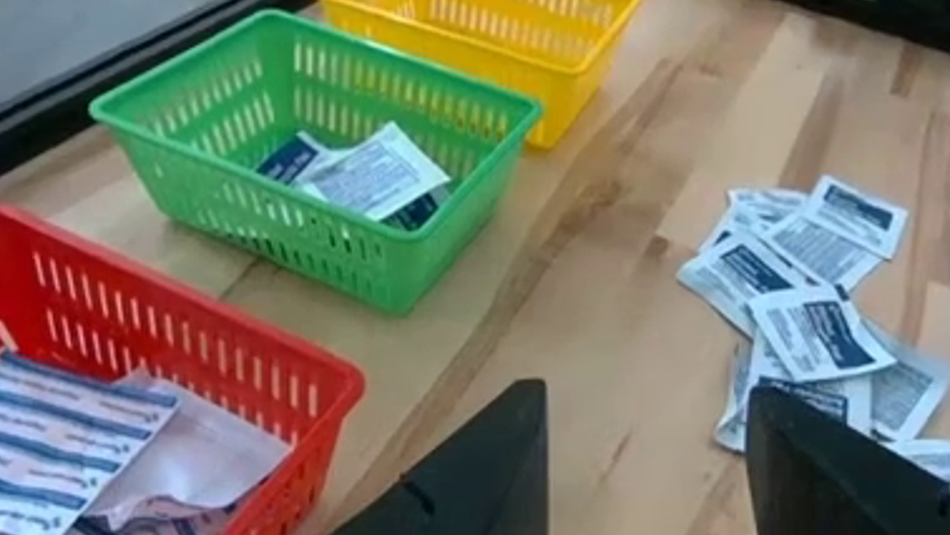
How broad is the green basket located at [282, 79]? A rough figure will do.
15 cm

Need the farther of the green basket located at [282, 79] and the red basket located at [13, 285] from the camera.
the green basket

